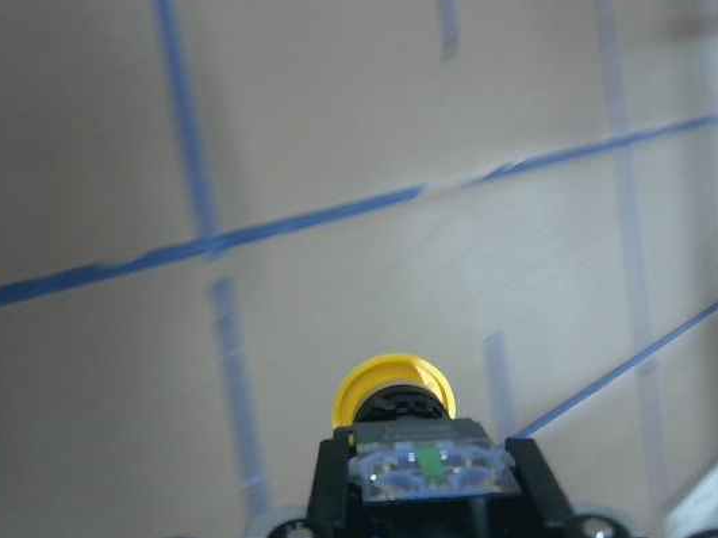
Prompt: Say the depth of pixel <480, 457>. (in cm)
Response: Its depth is about 14.0 cm.

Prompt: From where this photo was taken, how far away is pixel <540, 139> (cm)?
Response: The depth is 58.8 cm.

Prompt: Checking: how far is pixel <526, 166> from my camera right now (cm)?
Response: I'd say 57.6 cm.

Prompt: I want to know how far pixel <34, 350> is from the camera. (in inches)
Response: Close to 13.5 in.

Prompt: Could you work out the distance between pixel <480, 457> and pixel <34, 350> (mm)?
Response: Estimated: 285 mm.

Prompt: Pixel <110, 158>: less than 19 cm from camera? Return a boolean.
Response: False

